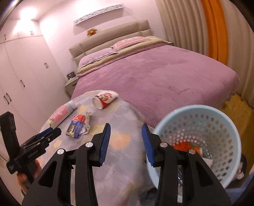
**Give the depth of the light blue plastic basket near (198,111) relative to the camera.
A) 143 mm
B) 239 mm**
B)

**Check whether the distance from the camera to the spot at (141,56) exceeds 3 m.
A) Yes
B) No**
B)

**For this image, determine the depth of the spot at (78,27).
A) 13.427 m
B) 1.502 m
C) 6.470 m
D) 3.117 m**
B)

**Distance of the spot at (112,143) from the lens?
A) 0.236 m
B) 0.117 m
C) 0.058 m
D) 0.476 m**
A)

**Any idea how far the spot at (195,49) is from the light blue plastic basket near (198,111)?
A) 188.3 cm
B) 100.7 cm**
A)

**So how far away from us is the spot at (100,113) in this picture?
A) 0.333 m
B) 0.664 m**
A)

